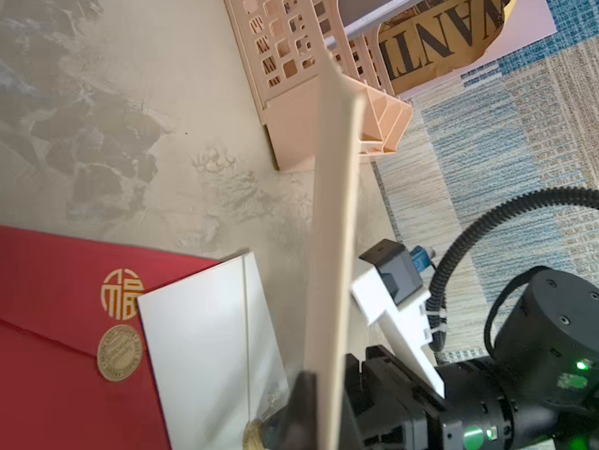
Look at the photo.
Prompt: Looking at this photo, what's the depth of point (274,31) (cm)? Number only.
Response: 35.9

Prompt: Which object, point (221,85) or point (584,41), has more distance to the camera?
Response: point (584,41)

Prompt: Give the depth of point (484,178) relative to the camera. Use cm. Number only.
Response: 63.0

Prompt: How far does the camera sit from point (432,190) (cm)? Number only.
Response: 67.7

